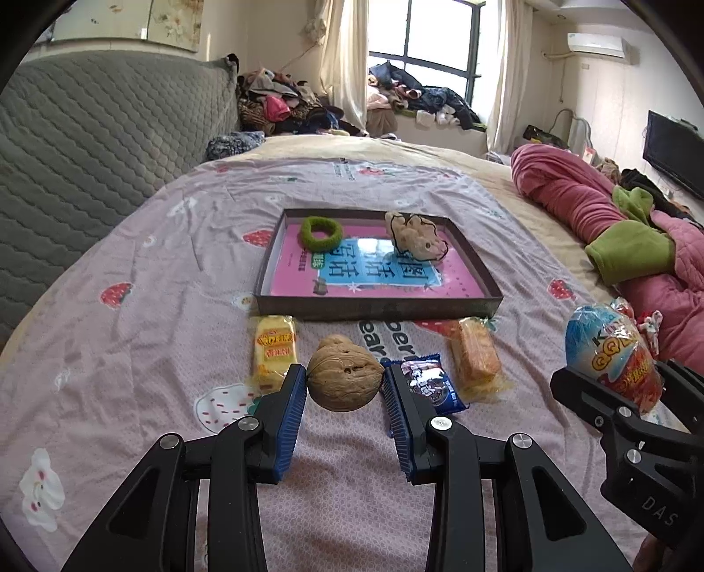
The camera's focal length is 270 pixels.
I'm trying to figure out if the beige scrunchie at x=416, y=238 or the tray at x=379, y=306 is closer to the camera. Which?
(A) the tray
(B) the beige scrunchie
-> A
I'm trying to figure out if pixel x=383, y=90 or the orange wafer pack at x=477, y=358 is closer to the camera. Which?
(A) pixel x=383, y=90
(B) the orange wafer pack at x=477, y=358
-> B
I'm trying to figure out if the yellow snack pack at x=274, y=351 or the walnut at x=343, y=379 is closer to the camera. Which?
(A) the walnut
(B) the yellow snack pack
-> A
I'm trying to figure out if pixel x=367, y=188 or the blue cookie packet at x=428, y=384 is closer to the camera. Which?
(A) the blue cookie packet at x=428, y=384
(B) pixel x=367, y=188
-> A
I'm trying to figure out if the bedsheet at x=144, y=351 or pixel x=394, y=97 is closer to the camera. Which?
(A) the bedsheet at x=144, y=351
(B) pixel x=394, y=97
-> A
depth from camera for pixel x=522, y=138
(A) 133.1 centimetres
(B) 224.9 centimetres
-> B
